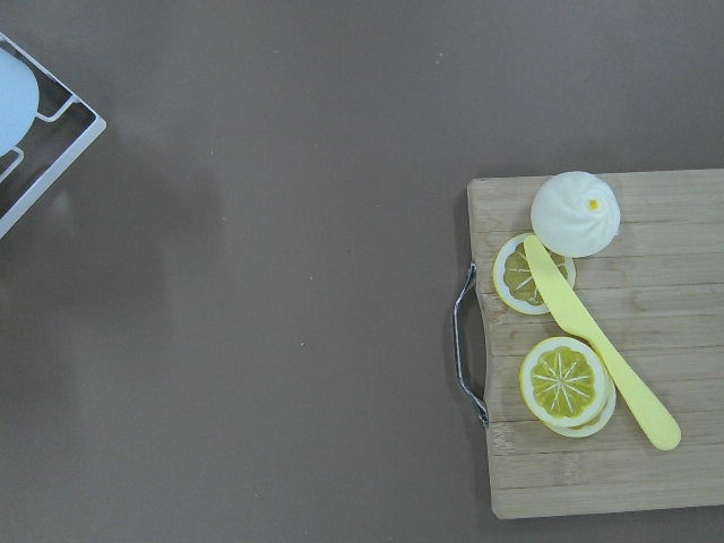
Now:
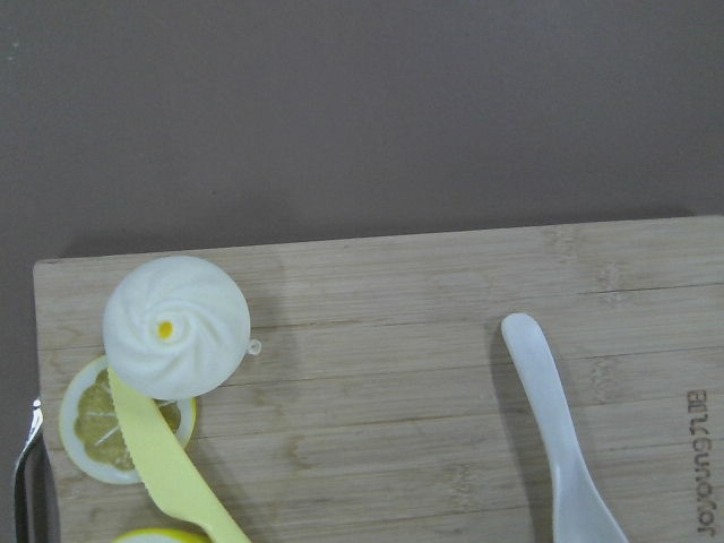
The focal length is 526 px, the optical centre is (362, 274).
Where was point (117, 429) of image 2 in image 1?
[530, 279]
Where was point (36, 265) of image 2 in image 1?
[473, 181]
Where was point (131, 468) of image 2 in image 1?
[540, 304]
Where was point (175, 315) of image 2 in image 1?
[597, 197]
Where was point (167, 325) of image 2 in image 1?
[594, 202]
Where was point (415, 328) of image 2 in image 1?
[706, 226]
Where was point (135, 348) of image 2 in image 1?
[572, 216]
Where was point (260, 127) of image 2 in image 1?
[593, 105]
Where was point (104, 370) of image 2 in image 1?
[521, 243]
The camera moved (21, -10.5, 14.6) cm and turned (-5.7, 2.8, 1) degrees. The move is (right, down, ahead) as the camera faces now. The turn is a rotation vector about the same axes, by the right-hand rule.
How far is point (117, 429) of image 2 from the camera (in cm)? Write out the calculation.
Match in image 1: (530, 279)
Lens distortion: small
Without the rotation = (530, 279) rotated by (5.7, -2.8, -1) degrees = (502, 224)
Shift in x = 502 - 117 = 385 px
Pixels from centre = 502 - 362 = 140 px
Depth = (focal length · move right - pixels from centre · move ahead) / shift = (526 · 21 - 140 · 14.6) / 385 = (11046 - 2044) / 385 = 9002 / 385 = 23.4 cm
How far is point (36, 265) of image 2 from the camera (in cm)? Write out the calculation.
Match in image 1: (473, 181)
Lens distortion: small
Without the rotation = (473, 181) rotated by (5.7, -2.8, -1) degrees = (447, 125)
Shift in x = 447 - 36 = 411 px
Pixels from centre = 447 - 362 = 85 px
Depth = (focal length · move right - pixels from centre · move ahead) / shift = (526 · 21 - 85 · 14.6) / 411 = (11046 - 1241) / 411 = 9805 / 411 = 23.9 cm
